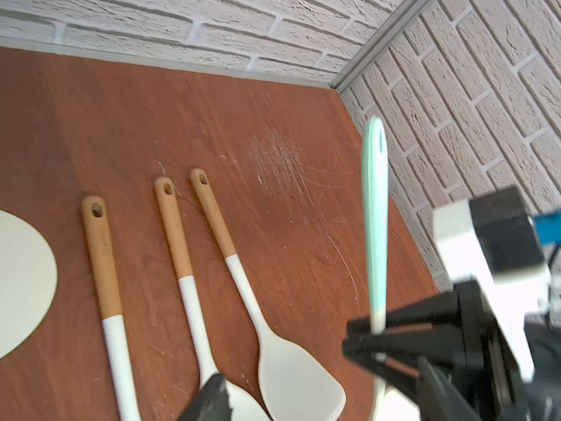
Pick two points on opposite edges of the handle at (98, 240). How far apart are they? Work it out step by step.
Physical size ≈ 12.2 cm
Edge pixels: (91, 195), (111, 316)
Apparent size = √((111 − 91)² + (316 − 195)²) = 123 px
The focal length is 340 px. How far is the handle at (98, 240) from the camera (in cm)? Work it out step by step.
Depth = focal length × physical size / apparent size = 340 × 12.2 / 123 = 33.7 cm
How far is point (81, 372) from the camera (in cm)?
30.7
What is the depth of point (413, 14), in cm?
71.9
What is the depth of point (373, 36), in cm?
77.8
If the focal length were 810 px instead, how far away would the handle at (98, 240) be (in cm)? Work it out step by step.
Depth = focal length × physical size / apparent size = 810 × 12.2 / 123 = 80.3 cm
